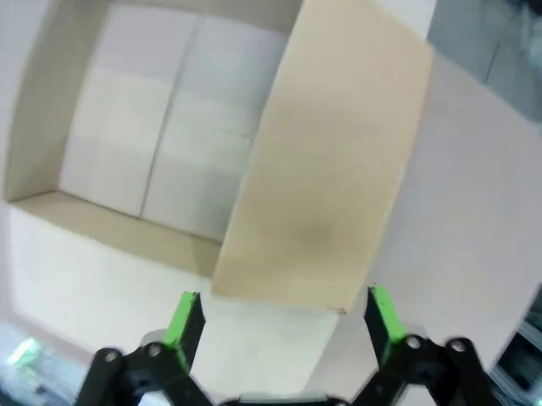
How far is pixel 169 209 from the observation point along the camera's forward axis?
33.0cm

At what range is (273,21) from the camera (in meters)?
0.28

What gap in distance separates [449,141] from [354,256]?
0.22 m

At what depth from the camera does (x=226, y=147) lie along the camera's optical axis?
320 millimetres

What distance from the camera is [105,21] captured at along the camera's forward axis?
283 mm

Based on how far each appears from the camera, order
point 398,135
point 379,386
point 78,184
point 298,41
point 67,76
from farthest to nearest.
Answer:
point 78,184
point 67,76
point 398,135
point 298,41
point 379,386

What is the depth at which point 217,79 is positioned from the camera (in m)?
0.31

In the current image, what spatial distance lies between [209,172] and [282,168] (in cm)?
15.3

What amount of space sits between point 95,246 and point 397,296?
1.162 feet

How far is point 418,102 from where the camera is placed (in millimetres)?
211

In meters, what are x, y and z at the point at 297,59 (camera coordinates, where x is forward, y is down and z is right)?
(0.175, -0.094, 0.016)

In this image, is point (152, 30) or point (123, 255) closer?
point (123, 255)

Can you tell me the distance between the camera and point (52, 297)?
0.25 meters

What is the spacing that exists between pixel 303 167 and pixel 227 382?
221mm

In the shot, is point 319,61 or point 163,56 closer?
point 319,61

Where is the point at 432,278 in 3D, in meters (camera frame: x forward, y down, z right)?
(0.363, 0.092, 0.215)

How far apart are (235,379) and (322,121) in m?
0.25

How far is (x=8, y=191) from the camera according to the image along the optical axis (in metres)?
0.22

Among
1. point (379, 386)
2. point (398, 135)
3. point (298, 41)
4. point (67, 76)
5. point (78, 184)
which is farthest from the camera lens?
point (78, 184)

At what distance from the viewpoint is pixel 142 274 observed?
241 mm

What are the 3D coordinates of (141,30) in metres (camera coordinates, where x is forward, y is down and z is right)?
(0.292, -0.211, -0.153)

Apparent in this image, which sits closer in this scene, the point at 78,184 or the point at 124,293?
the point at 124,293

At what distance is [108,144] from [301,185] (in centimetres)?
24.5
